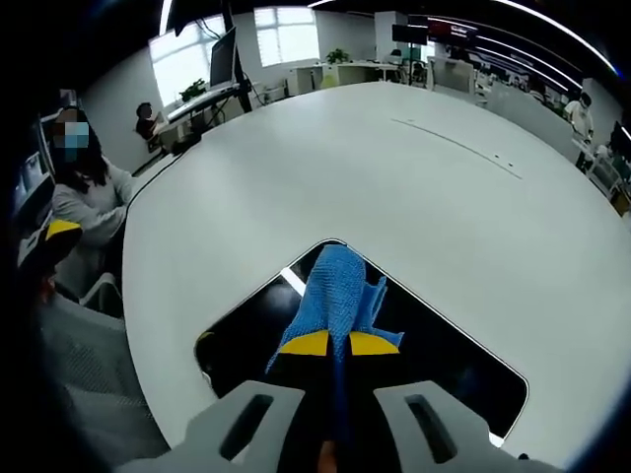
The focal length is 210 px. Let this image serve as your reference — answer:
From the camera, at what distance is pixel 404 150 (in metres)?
0.28

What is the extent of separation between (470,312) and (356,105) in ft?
1.76

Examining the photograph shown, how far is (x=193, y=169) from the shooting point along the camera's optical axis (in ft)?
1.05

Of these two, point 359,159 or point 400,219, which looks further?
point 359,159

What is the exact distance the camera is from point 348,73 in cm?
281.2

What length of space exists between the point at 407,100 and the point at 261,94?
14.877 feet

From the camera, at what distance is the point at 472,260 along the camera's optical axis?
5.94 inches

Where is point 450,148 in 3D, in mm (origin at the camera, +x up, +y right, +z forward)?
(159, 213, 288)

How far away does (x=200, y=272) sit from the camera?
0.17m

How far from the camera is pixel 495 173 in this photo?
0.781 feet

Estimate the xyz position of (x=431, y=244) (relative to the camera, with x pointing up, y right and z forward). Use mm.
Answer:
(-4, 92, 167)

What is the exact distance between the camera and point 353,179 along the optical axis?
0.24m

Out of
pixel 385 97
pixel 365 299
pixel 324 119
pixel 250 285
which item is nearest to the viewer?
pixel 365 299

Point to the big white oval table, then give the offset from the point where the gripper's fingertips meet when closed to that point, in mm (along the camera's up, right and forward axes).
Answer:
(415, 178), offset (130, 97, 103)

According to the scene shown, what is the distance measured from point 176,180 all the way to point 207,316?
305 mm

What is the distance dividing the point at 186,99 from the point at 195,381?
9.206ft

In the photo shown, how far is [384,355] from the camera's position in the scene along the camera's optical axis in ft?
0.25

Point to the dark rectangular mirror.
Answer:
(246, 330)

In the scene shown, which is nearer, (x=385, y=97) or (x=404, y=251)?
(x=404, y=251)
